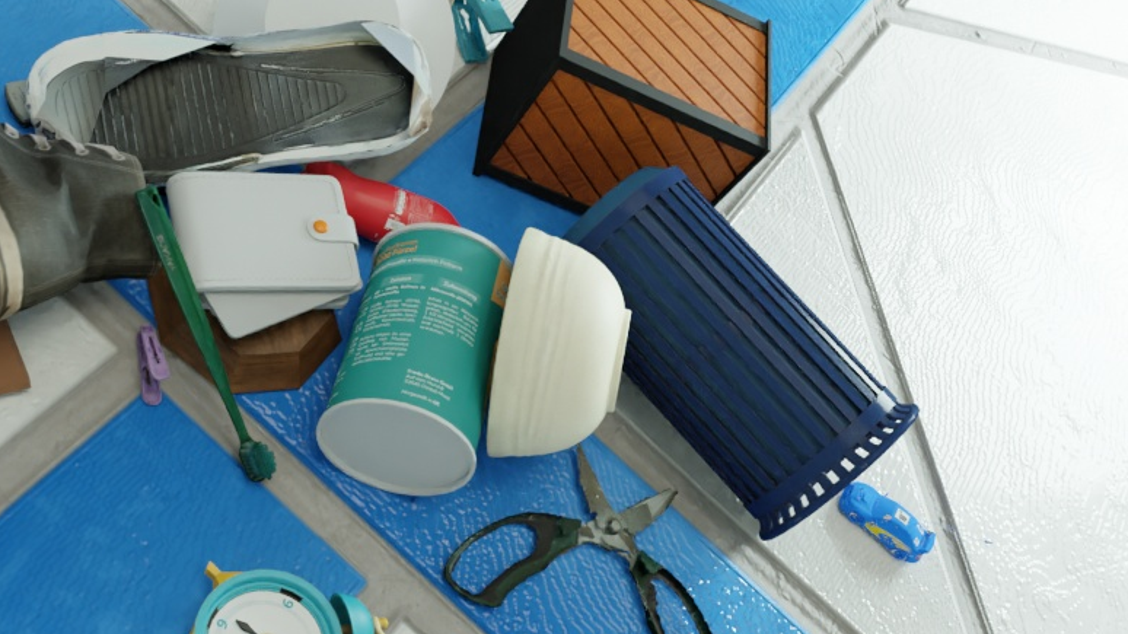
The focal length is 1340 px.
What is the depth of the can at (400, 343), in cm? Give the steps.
Edge pixels: (435, 224), (388, 493)
Real size across the view ~ 17.4 cm
Size in the image = sqrt((435 - 388)**2 + (493 - 224)**2) = 273 px
Depth = focal length * real size / size in the image = 1340 * 17.4 / 273 = 85.4 cm
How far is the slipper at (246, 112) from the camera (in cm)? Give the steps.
Edge pixels: (9, 102), (433, 89)
Real size across the view ~ 28.4 cm
Size in the image = sqrt((433 - 9)**2 + (102 - 89)**2) = 424 px
Depth = focal length * real size / size in the image = 1340 * 28.4 / 424 = 89.8 cm
